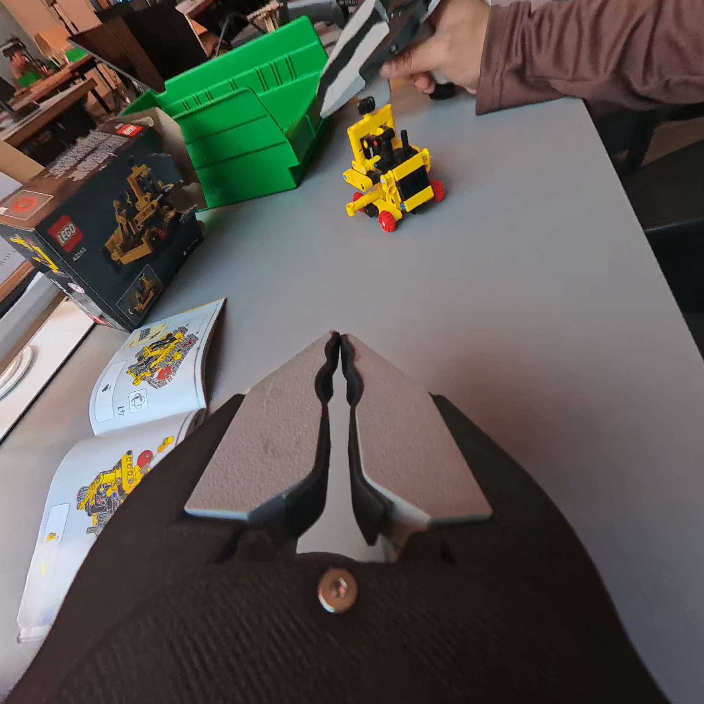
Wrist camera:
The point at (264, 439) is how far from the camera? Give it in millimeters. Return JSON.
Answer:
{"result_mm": 79}
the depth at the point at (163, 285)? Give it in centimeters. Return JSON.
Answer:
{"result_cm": 33.8}
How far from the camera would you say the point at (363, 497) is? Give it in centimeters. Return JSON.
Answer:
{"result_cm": 7.2}
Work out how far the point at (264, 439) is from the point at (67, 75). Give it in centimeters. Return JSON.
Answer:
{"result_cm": 554.7}
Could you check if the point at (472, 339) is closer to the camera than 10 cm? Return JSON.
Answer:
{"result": false}
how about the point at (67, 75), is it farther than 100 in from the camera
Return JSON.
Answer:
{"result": true}
